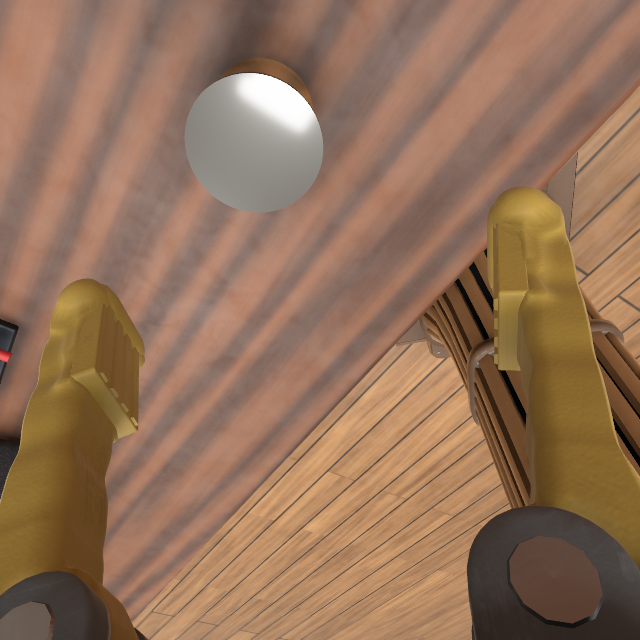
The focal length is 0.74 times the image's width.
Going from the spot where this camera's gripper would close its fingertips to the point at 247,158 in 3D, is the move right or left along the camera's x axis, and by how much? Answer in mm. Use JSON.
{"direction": "left", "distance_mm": 43}

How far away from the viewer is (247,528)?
2.240 m

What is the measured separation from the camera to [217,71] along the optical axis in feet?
1.188

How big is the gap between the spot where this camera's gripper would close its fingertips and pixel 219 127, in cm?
21.2

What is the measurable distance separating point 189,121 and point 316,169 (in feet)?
0.282

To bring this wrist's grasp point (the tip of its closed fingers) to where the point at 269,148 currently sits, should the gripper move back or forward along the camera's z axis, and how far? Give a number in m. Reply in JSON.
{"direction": "forward", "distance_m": 0.180}

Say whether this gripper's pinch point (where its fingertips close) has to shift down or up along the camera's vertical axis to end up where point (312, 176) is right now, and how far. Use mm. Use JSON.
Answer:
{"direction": "up", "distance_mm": 86}

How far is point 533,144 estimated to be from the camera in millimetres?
402

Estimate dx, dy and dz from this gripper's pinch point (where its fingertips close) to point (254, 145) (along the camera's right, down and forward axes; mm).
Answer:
(-37, -102, 179)

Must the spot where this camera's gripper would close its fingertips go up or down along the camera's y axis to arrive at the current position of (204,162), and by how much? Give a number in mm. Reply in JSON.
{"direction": "up", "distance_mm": 93}

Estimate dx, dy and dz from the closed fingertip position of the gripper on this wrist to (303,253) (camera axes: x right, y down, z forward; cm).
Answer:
(-1.0, -5.2, 32.5)

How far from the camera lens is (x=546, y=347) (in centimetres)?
8.3

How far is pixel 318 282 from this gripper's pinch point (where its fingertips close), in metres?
0.347

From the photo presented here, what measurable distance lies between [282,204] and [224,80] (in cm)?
8.6

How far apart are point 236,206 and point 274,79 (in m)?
0.087

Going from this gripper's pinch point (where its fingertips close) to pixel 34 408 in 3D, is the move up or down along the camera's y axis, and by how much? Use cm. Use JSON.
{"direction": "down", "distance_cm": 3.0}

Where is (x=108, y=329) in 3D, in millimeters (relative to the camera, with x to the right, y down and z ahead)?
(-53, 2, 120)

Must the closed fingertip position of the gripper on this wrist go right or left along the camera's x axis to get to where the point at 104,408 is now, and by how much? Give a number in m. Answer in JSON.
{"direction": "left", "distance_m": 0.044}

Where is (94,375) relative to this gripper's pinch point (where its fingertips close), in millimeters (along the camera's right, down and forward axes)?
(-44, 24, -31)

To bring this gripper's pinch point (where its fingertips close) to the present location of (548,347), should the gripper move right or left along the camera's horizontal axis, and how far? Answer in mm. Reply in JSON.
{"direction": "right", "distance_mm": 45}
